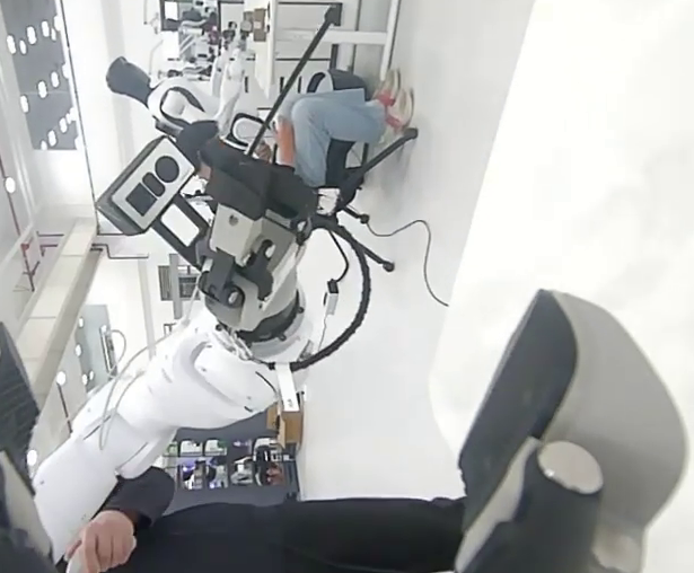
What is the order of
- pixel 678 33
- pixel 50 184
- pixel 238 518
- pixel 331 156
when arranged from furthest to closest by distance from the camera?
1. pixel 50 184
2. pixel 331 156
3. pixel 238 518
4. pixel 678 33

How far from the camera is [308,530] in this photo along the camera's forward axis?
3.392ft

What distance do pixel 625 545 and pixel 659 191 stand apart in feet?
1.066

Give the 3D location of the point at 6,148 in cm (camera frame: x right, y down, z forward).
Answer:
(-443.0, -179.9, 579.2)

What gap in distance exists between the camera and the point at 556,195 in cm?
44.0

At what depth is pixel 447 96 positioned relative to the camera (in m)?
2.070

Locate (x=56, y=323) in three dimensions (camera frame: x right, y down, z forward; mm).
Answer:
(-3757, 477, 5879)

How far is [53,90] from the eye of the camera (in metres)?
6.119

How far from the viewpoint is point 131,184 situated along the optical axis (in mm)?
304

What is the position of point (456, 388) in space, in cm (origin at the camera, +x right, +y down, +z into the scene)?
(11.4, 11.5, 59.6)

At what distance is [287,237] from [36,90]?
298.15 inches

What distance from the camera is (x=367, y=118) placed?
7.943 ft

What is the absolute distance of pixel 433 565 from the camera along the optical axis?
1059 mm

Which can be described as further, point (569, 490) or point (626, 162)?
point (626, 162)

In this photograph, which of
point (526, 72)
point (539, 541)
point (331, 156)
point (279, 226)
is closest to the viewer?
point (539, 541)

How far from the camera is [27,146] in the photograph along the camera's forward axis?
619.8 centimetres

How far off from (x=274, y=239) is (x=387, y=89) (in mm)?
2510

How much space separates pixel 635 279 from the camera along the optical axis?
36.8 cm

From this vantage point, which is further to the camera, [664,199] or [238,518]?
[238,518]

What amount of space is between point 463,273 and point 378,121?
201.6 cm

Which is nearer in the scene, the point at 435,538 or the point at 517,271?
the point at 517,271

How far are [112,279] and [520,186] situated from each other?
21.851ft

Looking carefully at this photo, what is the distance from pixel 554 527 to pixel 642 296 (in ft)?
1.092
